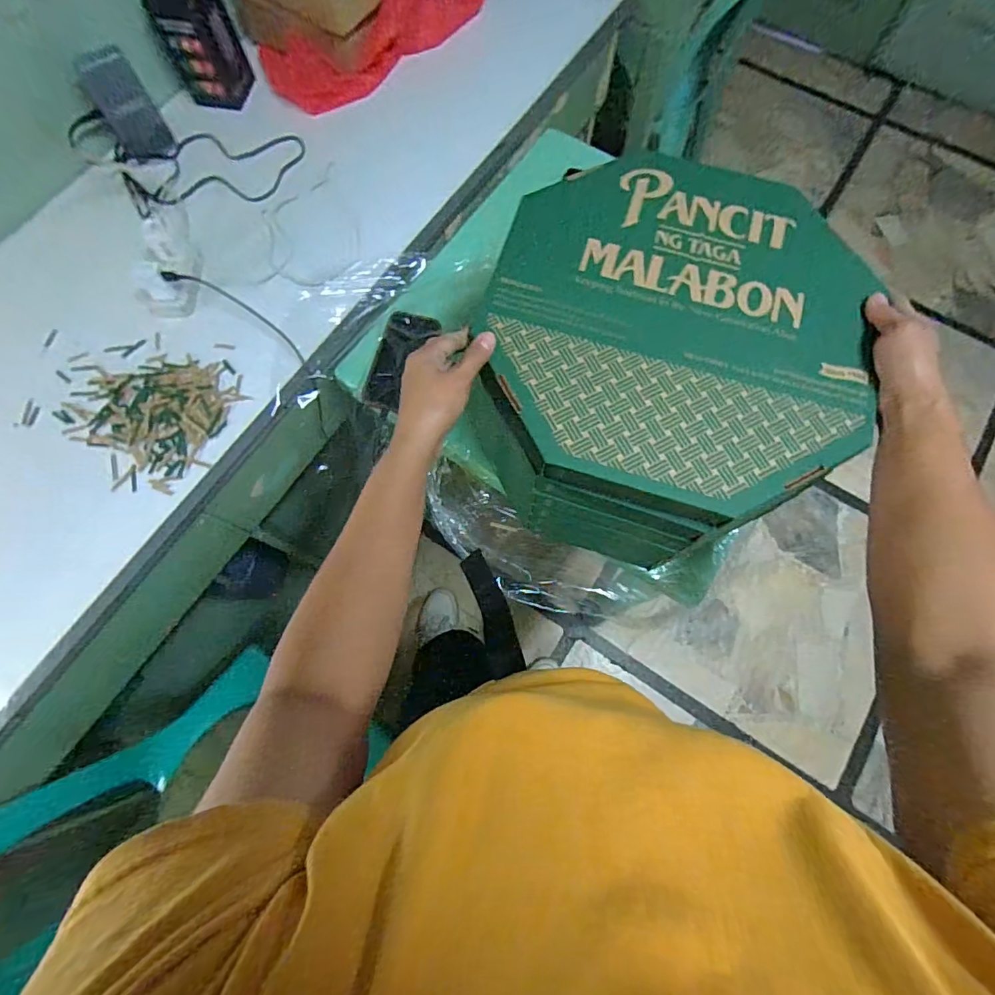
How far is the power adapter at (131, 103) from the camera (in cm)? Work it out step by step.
Endpoints: (90, 51), (156, 158)
True size ≈ 19.6 cm
Apparent size = √((156 - 90)² + (158 - 51)²) = 126 px
Focal length ≈ 490 px
Depth = focal length × true size / apparent size = 490 × 19.6 / 126 = 76.2 cm
